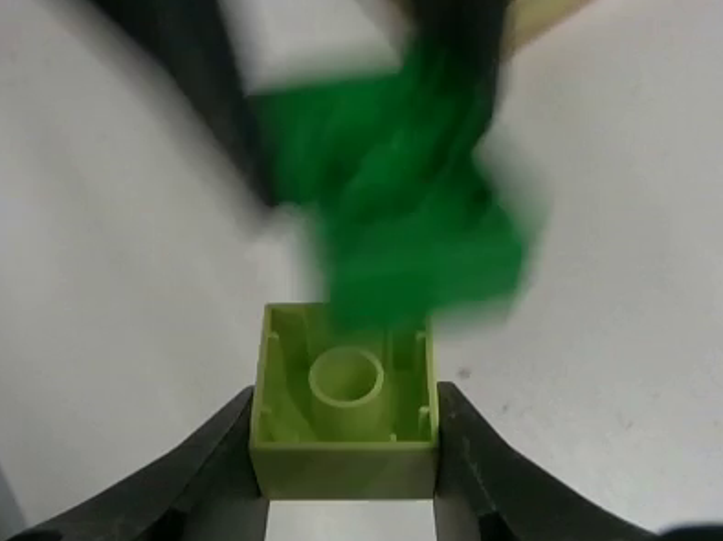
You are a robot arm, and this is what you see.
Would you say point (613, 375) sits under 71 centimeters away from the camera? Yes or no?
yes
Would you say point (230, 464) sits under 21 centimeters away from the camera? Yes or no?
yes
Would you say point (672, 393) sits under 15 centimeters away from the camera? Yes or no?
no
